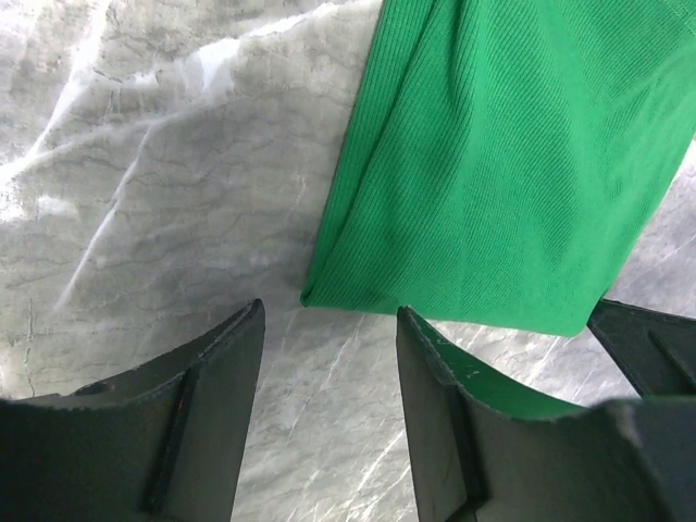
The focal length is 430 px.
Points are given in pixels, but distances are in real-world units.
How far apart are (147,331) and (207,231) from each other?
38mm

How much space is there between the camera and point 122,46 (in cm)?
10.5

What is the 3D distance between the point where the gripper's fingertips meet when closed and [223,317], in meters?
0.037

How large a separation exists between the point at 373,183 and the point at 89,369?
0.360ft

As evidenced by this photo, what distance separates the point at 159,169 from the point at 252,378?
68 mm

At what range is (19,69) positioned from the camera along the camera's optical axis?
0.318ft

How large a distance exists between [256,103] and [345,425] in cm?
14.8

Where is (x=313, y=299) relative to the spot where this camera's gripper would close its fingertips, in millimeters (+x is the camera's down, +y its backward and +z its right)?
(-4, -9, -6)

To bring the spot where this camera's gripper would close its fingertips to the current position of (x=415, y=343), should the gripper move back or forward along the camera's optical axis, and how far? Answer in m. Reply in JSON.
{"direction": "back", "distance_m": 0.039}

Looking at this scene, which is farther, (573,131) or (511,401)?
(573,131)

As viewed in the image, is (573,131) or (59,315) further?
(573,131)

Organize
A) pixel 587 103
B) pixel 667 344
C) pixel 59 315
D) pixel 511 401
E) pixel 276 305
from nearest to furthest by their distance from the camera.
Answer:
pixel 511 401
pixel 59 315
pixel 276 305
pixel 587 103
pixel 667 344

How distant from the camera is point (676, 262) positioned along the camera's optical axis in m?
0.322

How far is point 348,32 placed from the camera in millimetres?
131

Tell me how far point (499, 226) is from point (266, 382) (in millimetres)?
116

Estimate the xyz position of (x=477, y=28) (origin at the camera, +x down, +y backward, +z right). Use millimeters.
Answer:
(-76, -136, 42)

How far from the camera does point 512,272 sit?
7.70 inches

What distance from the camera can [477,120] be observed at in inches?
5.91

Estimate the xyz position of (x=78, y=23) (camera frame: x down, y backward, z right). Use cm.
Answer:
(-5.7, -9.9, -6.3)

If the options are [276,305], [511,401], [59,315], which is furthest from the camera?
[276,305]

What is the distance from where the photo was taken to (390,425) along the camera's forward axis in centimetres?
22.0

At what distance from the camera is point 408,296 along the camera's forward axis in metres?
0.173

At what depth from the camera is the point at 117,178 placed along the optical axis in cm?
11.5

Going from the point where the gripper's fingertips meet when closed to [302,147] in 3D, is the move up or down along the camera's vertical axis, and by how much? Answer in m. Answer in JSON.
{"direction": "up", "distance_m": 0.055}

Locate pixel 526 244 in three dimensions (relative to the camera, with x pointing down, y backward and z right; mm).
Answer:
(-9, -193, 82)

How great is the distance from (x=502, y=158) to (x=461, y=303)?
64 mm
